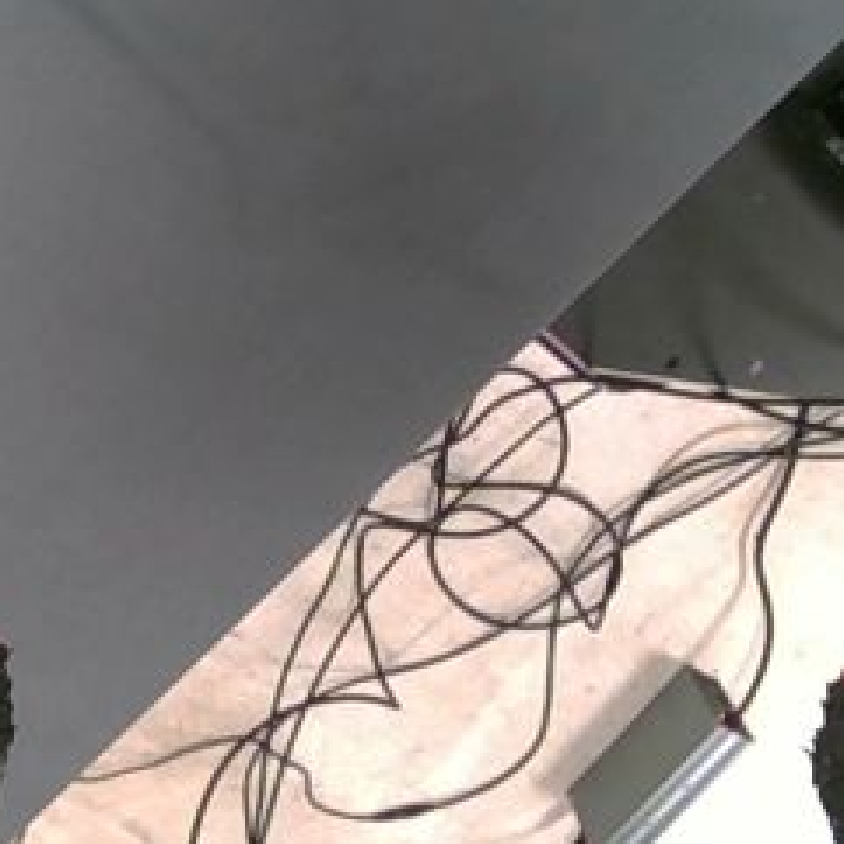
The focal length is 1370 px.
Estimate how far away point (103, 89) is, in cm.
22.4
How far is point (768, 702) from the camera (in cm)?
149.0
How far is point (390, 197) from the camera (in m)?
0.238
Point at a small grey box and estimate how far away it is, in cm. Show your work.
Pixel: (663, 772)
Edge pixels: (614, 735), (690, 803)
Apparent span = sqrt((690 - 614)**2 + (803 - 735)**2) = 102 px
Real span ~ 10.3 cm
Depth = focal length * real span / apparent span = 1370 * 10.3 / 102 = 138.3 cm
